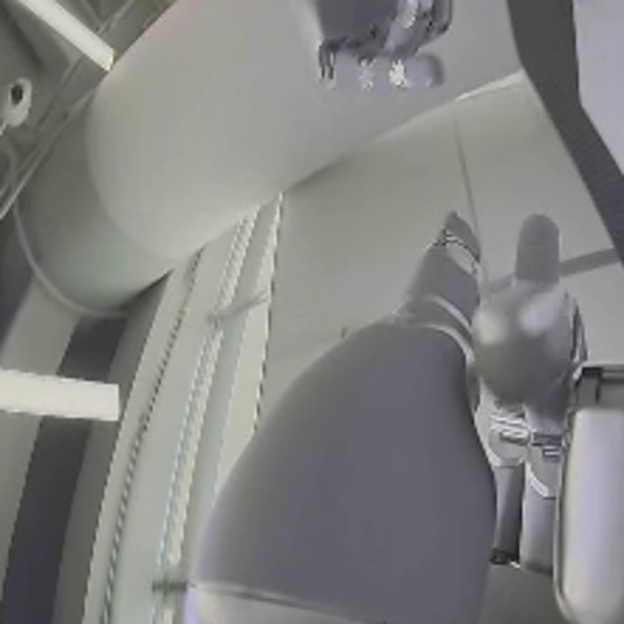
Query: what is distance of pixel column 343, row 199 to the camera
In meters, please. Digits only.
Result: 1.70
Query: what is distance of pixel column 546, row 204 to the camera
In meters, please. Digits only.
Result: 1.05
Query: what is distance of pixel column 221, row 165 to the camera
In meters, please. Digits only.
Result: 1.63
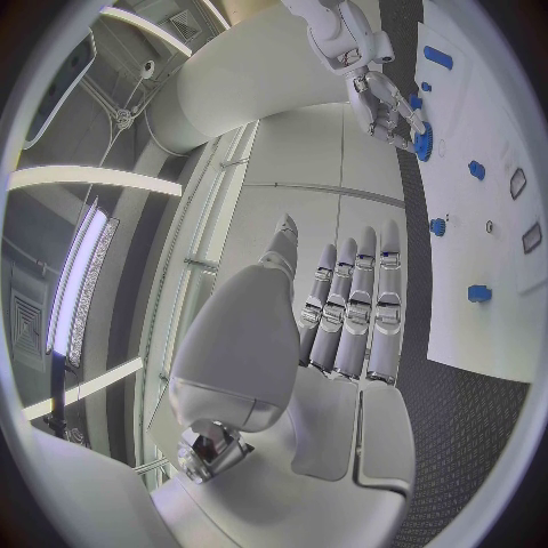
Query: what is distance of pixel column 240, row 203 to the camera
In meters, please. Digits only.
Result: 1.29
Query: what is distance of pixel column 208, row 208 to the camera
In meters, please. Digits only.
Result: 1.88
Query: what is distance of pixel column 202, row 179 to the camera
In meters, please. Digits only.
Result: 1.80
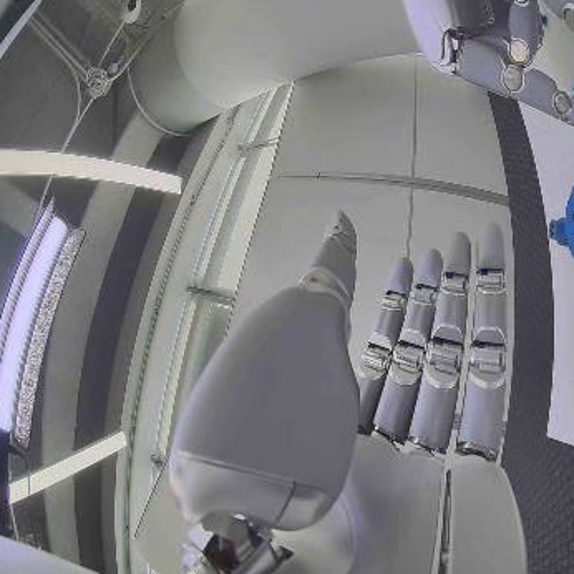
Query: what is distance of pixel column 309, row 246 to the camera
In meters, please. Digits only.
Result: 1.11
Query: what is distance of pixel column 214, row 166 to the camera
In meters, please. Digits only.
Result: 2.01
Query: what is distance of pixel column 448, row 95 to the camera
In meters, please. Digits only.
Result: 0.90
